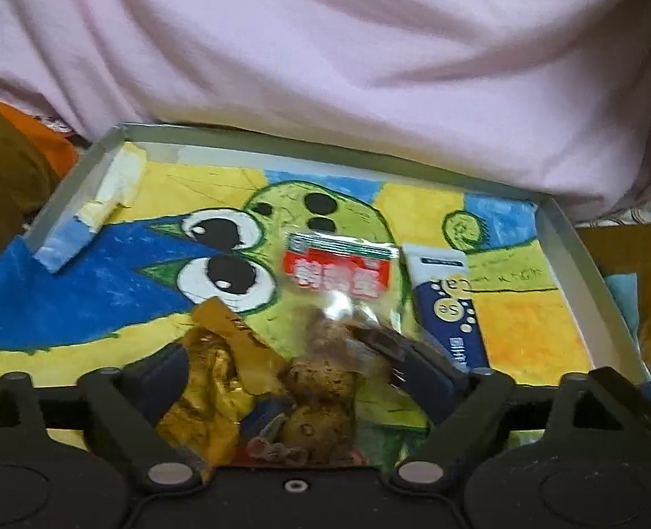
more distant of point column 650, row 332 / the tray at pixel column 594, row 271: the tray at pixel column 594, row 271
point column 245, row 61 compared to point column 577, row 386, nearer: point column 577, row 386
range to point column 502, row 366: 22.5cm
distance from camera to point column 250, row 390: 17.6cm
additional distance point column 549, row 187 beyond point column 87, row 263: 7.6cm
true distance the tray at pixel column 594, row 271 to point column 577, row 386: 21.3cm
